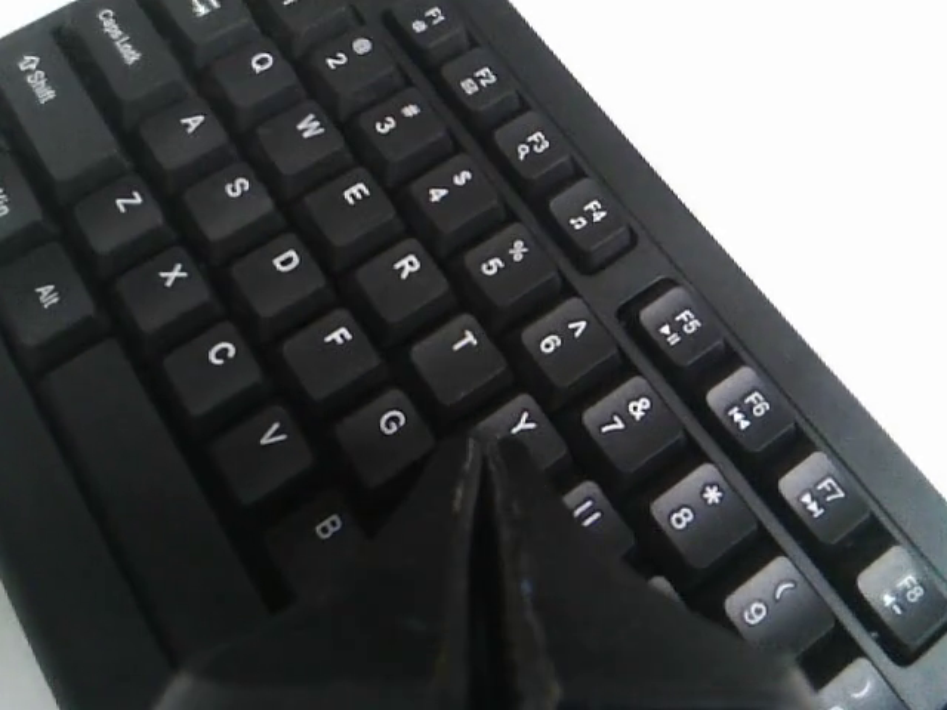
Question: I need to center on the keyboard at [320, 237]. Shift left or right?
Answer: Left.

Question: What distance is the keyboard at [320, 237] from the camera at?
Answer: 14.0 cm.

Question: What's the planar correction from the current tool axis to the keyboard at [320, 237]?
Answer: Left by 3.0 cm / up by 4.1 cm.

